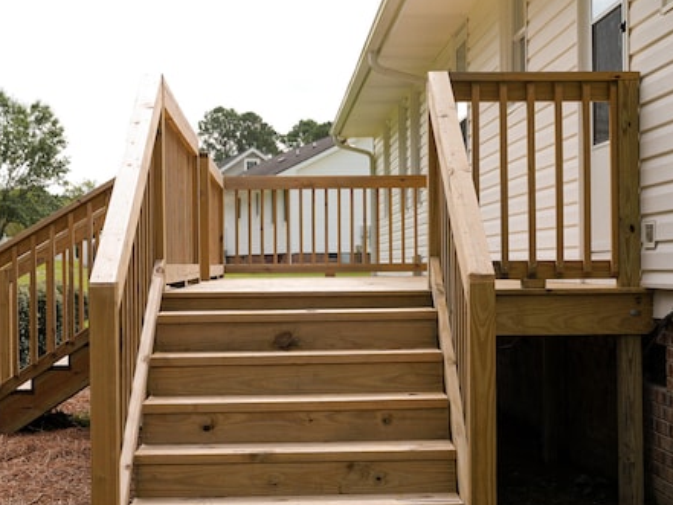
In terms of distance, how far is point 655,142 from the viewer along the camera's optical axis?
4004 millimetres

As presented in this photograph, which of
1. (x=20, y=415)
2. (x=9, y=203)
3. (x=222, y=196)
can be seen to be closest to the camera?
(x=20, y=415)

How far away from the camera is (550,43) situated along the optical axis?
571 cm

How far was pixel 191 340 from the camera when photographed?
4045 mm

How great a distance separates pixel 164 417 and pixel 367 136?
11.5 metres

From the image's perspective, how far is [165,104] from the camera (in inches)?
165

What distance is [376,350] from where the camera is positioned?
407 cm

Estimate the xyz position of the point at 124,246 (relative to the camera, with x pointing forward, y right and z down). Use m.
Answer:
(3.09, -0.82, -0.02)

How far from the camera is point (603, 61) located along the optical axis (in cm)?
493

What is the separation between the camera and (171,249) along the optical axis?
4.53 metres

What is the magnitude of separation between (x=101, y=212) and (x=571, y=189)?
10.7 feet

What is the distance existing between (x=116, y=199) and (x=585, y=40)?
3277mm

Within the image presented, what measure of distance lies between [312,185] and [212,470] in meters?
4.83

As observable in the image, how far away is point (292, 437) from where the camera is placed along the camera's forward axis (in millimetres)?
3538

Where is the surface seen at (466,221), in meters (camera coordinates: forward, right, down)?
(3.31, 0.52, -0.12)

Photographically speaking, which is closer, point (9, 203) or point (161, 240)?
point (161, 240)

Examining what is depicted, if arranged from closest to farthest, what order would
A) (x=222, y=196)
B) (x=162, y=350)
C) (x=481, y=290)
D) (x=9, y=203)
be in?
1. (x=481, y=290)
2. (x=162, y=350)
3. (x=222, y=196)
4. (x=9, y=203)

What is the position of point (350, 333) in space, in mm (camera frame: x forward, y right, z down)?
(4125, 69, 413)

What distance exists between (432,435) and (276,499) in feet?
2.51

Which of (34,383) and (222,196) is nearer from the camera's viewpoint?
(34,383)

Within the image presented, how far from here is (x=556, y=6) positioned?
18.3 ft

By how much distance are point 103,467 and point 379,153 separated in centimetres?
1208

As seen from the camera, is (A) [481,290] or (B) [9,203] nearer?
(A) [481,290]
